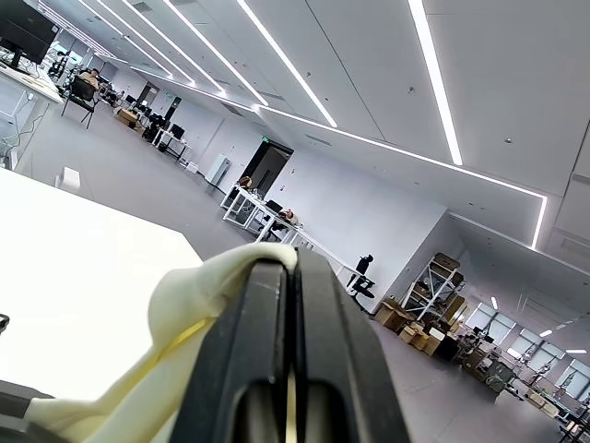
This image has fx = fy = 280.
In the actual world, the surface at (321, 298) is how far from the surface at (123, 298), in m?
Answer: As the crow flies, the surface at (321, 298) to the surface at (123, 298) is 0.538 m.
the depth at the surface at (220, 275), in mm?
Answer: The distance from the camera to the surface at (220, 275) is 88 mm.
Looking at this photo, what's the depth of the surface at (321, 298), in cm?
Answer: Seen from the camera, the surface at (321, 298) lies at a depth of 6.6 cm.
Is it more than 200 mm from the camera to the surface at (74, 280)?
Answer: Yep
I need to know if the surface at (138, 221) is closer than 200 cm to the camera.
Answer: Yep
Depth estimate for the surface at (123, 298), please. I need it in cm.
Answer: The surface at (123, 298) is at a depth of 49.7 cm.
